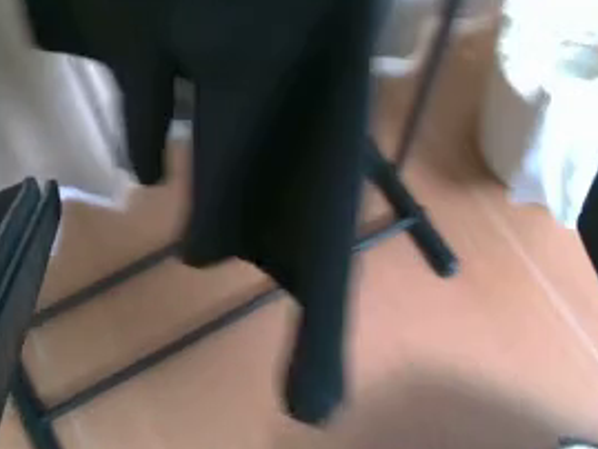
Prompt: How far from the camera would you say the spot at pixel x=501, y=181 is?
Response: The camera is 141.4 centimeters from the spot at pixel x=501, y=181.

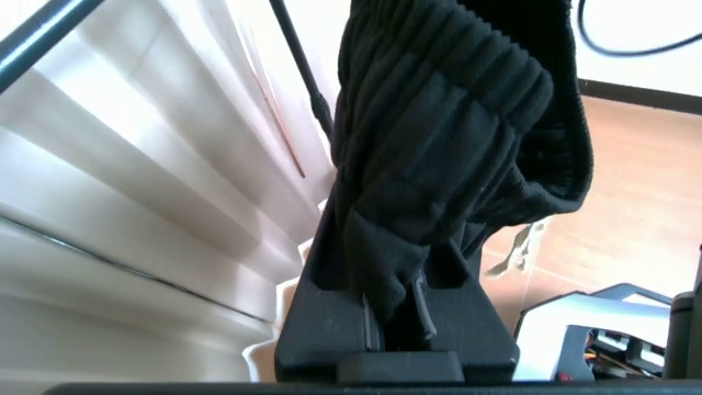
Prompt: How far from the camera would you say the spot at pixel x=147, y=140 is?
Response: The camera is 67.6 centimeters from the spot at pixel x=147, y=140.

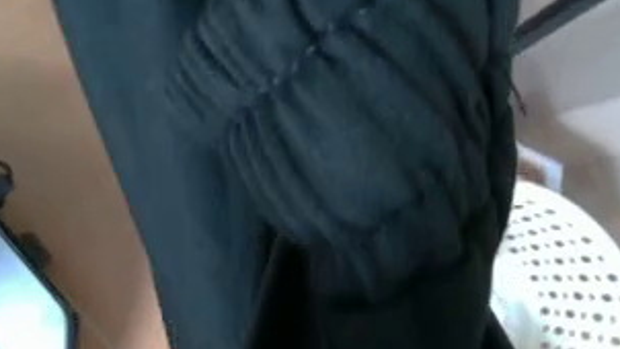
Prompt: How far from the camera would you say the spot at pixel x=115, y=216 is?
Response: The camera is 112.2 centimeters from the spot at pixel x=115, y=216.

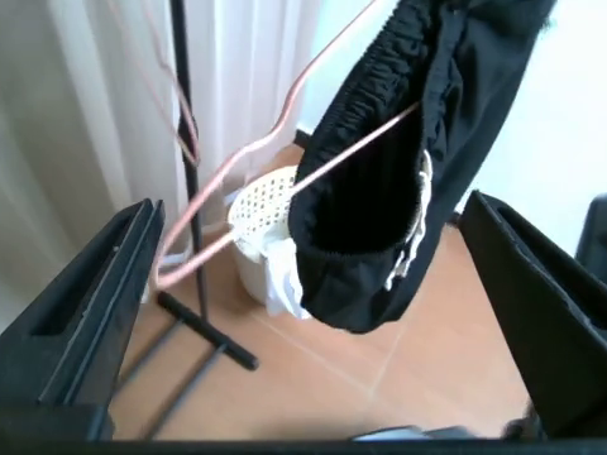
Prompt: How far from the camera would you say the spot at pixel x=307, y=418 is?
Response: The camera is 121.3 centimeters from the spot at pixel x=307, y=418.

